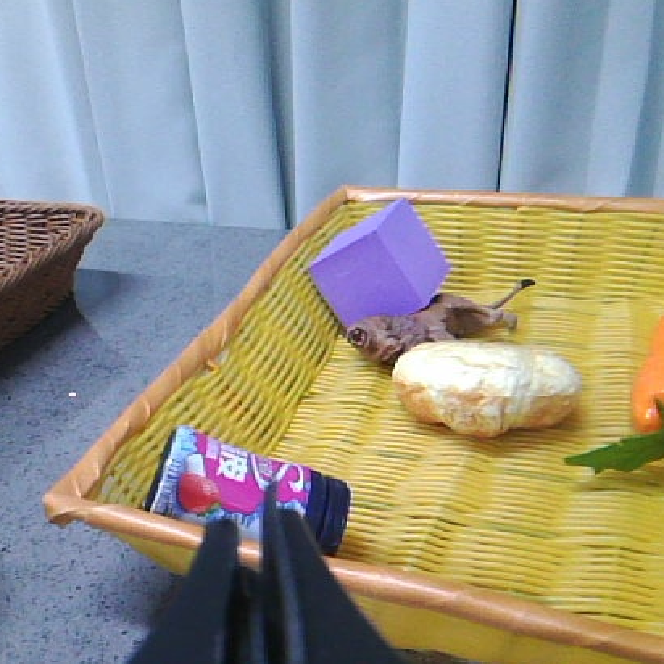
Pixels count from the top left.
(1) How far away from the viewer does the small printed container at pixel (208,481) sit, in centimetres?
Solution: 32.0
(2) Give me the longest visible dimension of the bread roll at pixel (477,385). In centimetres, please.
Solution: 9.4
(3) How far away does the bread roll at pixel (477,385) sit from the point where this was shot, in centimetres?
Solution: 39.8
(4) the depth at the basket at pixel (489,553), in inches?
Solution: 13.9
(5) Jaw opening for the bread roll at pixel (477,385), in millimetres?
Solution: 50
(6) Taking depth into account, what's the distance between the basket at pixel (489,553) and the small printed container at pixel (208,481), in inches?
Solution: 5.2
